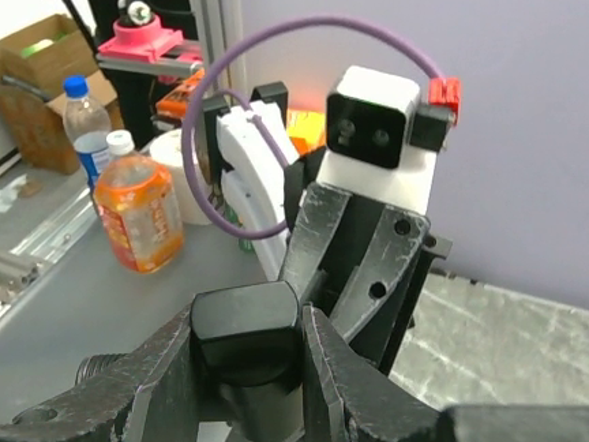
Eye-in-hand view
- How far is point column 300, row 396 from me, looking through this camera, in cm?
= 13.6
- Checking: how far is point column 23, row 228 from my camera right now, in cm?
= 211.9
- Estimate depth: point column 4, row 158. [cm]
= 246.4
